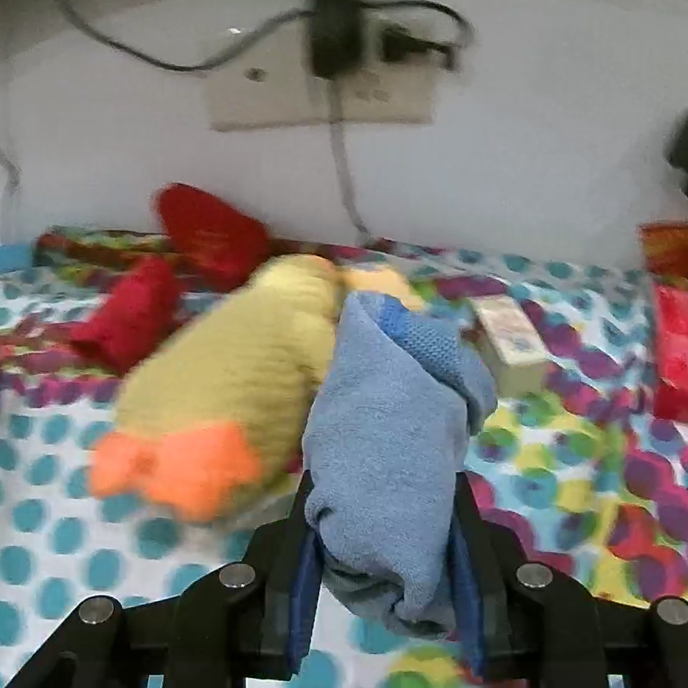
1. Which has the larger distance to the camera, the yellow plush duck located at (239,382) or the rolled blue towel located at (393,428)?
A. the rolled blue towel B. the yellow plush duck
B
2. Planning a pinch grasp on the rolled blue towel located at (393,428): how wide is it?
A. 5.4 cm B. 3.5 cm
B
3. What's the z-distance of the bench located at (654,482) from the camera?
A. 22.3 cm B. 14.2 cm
A
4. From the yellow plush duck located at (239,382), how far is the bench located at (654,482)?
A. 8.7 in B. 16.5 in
A
